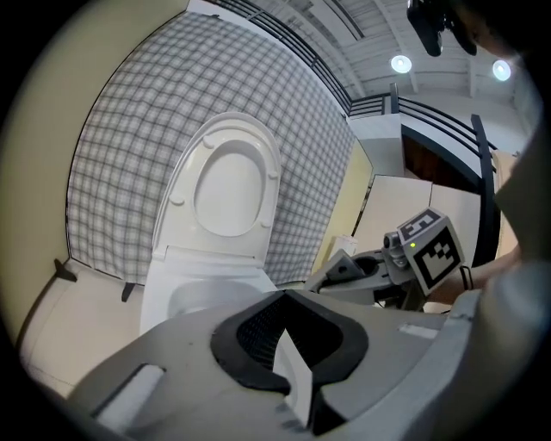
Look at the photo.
How much distance lies between the point at [381, 244] and the point at [175, 234], point to point? [metres] Roughly is fine. 2.01 m
What's the additional depth of the point at [381, 244] compared with the point at [175, 234]? [metres] Roughly is fine. 1.11 m
Depth reading at the point at [294, 206]? [metres] Roughly is fine. 0.93 m
Depth reading at the point at [350, 125]? [metres] Roughly is fine. 2.07 m
The point at [333, 249] from the point at [294, 206], distance? [metres] Roughly is fine. 0.69 m
Compare the depth of the point at [269, 270] and the point at [333, 249]. Which is farther? the point at [333, 249]
